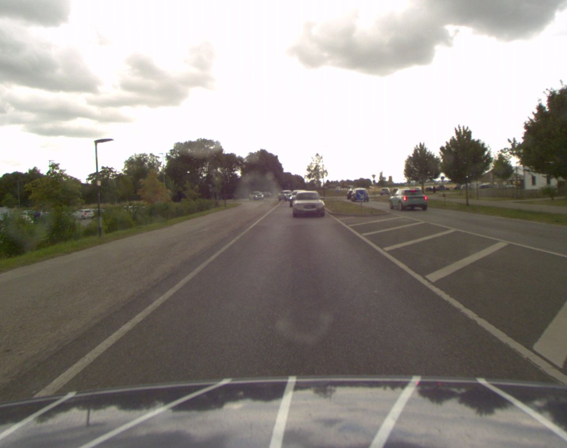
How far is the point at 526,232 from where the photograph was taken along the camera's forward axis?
12.3 m

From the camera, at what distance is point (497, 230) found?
42.8 ft

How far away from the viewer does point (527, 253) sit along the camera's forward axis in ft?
28.6

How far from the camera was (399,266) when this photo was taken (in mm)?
7722

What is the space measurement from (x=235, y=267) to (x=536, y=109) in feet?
62.9

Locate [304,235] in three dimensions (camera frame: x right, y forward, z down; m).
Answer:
(0.77, 13.09, 0.38)

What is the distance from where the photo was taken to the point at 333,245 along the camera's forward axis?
1074cm

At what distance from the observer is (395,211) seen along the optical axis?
984 inches

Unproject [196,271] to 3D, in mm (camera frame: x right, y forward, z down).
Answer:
(-1769, 7751, 953)

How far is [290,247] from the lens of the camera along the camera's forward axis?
407 inches

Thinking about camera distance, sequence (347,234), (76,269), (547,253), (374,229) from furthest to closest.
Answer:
1. (374,229)
2. (347,234)
3. (76,269)
4. (547,253)

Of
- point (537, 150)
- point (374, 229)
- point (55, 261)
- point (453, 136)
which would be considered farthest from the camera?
point (453, 136)

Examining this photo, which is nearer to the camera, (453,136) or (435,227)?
(435,227)

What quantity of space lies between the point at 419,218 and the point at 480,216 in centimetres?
300

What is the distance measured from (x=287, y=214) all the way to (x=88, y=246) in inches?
524

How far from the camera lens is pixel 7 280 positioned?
8952mm

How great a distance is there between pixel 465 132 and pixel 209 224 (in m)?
23.6

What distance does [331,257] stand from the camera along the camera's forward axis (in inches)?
349

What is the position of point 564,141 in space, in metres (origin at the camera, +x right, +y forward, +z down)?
(13.93, 17.49, -4.08)

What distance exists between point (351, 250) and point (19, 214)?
13.7 metres

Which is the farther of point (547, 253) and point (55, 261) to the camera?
point (55, 261)

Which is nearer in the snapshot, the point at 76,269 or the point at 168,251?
the point at 76,269

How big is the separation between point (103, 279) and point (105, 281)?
0.34 ft
